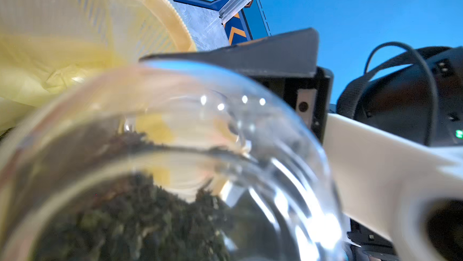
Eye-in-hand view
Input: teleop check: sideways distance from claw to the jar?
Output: It comes to 0.03 m right.
